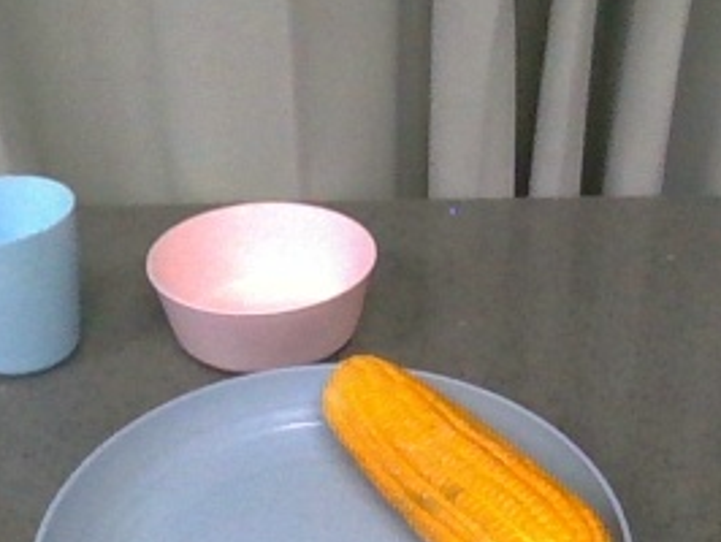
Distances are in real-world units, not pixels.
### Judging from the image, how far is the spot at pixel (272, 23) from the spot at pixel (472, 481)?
Roughly 366 millimeters.

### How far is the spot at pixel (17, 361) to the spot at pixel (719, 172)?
Approximately 485 millimeters.

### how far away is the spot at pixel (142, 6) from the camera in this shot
Roughly 688 millimeters.

